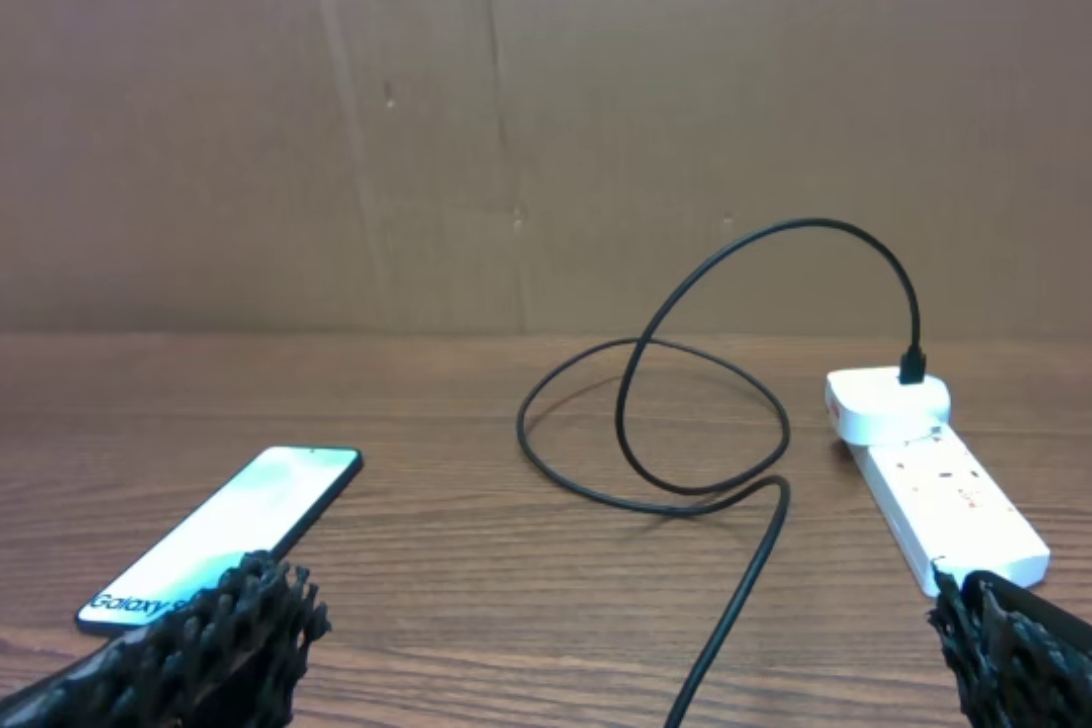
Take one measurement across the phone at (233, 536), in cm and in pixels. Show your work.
Actual size ~ 15.4 cm
Edges: (124, 630), (336, 448)
Apparent size = sqrt((336 - 124)**2 + (630 - 448)**2) = 279 px
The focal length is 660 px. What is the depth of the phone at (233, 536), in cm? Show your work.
Distance from the camera = focal length * actual size / apparent size = 660 * 15.4 / 279 = 36.4 cm
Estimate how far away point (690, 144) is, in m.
0.552
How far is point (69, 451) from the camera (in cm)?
48.0
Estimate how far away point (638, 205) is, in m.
0.579
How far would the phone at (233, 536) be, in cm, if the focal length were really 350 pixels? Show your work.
Distance from the camera = focal length * actual size / apparent size = 350 * 15.4 / 279 = 19.3 cm
